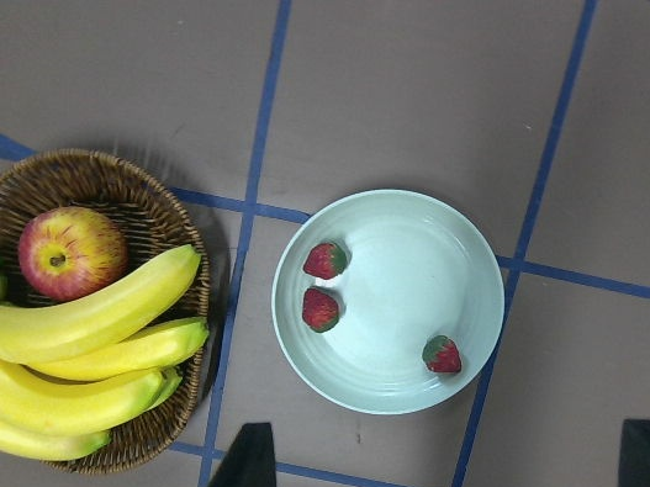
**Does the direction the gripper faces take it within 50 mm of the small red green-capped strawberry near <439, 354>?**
no

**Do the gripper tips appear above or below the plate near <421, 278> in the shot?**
In the shot, the gripper tips are below the plate near <421, 278>.

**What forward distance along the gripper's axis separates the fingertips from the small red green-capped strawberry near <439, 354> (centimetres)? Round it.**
33 cm more.

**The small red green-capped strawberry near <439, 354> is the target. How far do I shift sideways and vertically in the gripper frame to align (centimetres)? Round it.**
Move the gripper 1 cm right and 8 cm down.

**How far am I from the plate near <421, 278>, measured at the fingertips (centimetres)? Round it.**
Close to 35 cm.

